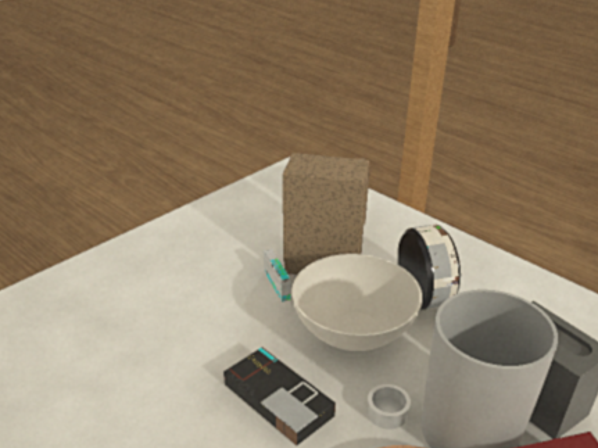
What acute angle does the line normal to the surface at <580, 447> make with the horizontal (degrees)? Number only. 90
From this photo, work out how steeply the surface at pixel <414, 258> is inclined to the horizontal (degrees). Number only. 90
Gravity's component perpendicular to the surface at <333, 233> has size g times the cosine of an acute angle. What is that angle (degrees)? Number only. 90
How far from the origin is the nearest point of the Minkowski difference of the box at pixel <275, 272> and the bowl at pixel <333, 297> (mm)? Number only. 24
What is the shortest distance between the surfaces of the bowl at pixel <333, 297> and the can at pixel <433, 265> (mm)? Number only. 9
